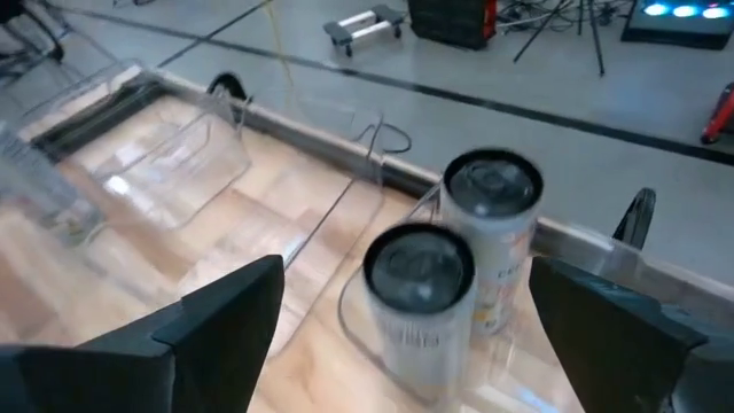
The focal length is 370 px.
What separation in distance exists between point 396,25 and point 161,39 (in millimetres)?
2084

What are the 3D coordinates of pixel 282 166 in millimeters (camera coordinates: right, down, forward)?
(-121, -55, 493)

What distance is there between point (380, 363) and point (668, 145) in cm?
176.7

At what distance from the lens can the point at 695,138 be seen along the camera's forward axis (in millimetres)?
1531

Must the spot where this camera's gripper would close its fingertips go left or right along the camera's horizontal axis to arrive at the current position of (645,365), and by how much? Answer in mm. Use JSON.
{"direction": "right", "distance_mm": 39}

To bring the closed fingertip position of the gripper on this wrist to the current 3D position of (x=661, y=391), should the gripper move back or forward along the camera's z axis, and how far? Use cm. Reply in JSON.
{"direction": "back", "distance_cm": 4.5}

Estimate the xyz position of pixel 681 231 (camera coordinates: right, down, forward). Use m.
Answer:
(1.058, 0.077, 1.272)

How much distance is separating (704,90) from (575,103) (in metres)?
0.565

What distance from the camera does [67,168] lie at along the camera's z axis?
571mm

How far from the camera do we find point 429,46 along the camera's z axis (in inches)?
93.85

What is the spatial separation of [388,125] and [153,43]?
251.0 cm

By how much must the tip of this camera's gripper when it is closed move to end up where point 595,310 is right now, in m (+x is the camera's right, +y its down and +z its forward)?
(0.037, 0.003, -0.030)

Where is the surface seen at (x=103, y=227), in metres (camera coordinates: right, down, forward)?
(-0.344, 0.024, 0.469)

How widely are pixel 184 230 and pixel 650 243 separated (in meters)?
1.425

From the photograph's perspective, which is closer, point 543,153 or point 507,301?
point 507,301

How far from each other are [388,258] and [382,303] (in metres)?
0.024

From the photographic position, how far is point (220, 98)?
1.948 feet

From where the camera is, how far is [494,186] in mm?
207

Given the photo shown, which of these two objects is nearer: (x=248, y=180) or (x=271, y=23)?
(x=248, y=180)

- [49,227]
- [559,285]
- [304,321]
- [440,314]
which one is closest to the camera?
[559,285]

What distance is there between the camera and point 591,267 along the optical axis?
330 mm

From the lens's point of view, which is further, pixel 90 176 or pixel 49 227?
pixel 90 176

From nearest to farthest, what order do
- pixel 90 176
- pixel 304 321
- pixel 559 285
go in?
1. pixel 559 285
2. pixel 304 321
3. pixel 90 176

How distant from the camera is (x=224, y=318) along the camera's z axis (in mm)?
73

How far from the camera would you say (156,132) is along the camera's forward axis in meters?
0.597

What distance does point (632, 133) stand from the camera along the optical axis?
5.278 ft

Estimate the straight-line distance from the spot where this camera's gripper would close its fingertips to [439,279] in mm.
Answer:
72
